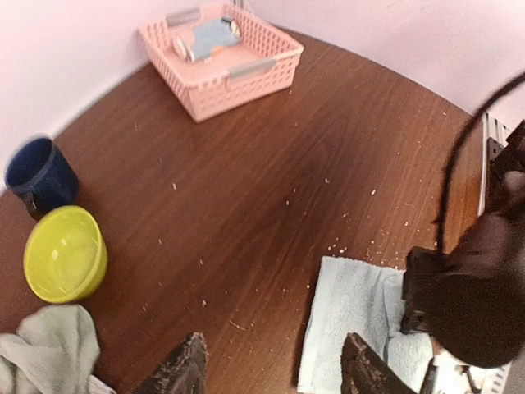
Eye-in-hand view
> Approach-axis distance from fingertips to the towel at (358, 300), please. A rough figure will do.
About 16 cm along the axis.
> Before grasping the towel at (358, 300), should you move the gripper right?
yes
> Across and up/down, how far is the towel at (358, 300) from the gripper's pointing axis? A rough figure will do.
It's 10 cm right and 13 cm down.
